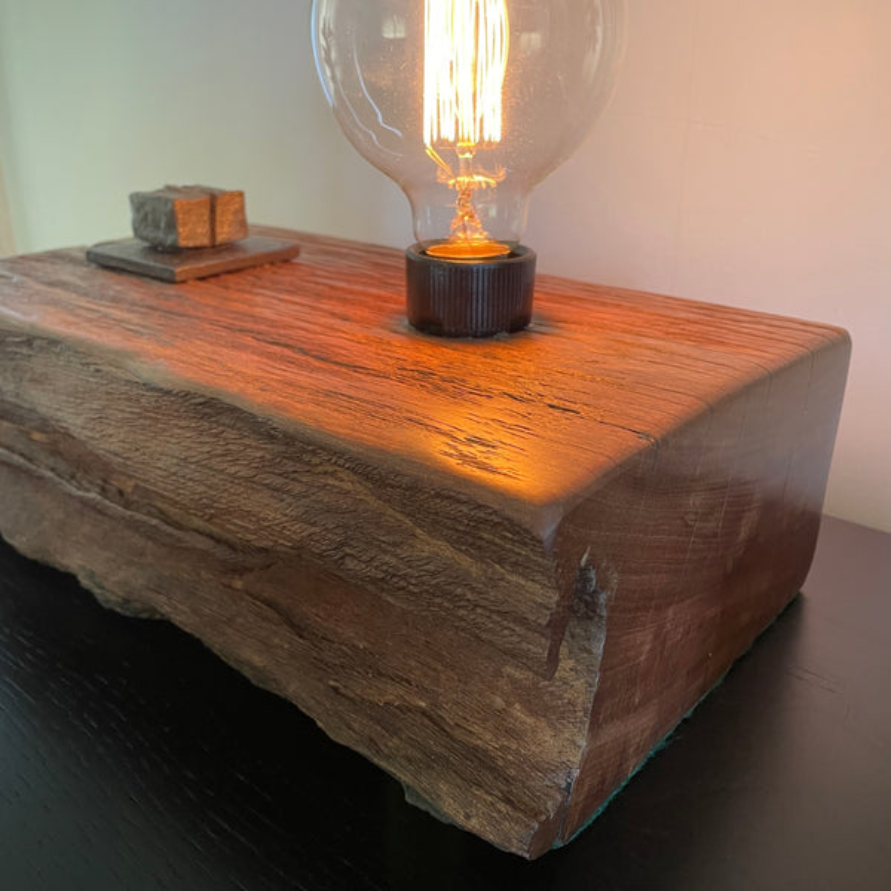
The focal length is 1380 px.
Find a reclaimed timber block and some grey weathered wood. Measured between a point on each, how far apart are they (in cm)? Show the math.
Reclaimed timber block: pixel (189, 217), depth ≈ 57.2 cm
Grey weathered wood: pixel (190, 257), depth ≈ 56.6 cm
Offset in the image plane ≈ 1.8 cm
Depth offset = 57.2 − 56.6 = 0.6 cm
Total distance = √(offset in the image plane² + depth offset²) = √(1.8² + 0.6²) = 1.9 cm
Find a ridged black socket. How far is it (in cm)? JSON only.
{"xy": [470, 293], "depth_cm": 47.9}
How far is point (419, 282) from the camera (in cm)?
48.6
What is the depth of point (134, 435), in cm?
47.7
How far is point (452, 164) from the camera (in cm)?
50.2
